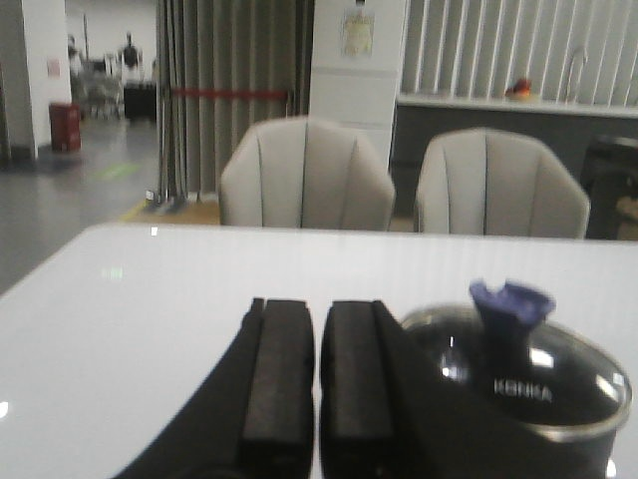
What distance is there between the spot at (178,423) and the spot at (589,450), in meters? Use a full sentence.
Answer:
The vector from the spot at (178,423) to the spot at (589,450) has a length of 0.315 meters.
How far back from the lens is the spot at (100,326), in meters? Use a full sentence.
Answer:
The spot at (100,326) is at a depth of 0.556 meters.
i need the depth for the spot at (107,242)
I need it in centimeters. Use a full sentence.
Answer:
The spot at (107,242) appears at a camera distance of 80.6 centimeters.
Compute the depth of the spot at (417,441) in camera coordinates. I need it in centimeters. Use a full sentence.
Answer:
From the lens, the spot at (417,441) is about 6.8 centimeters away.
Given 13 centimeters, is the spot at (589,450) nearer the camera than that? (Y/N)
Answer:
N
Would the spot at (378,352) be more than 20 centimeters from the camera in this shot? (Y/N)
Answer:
N
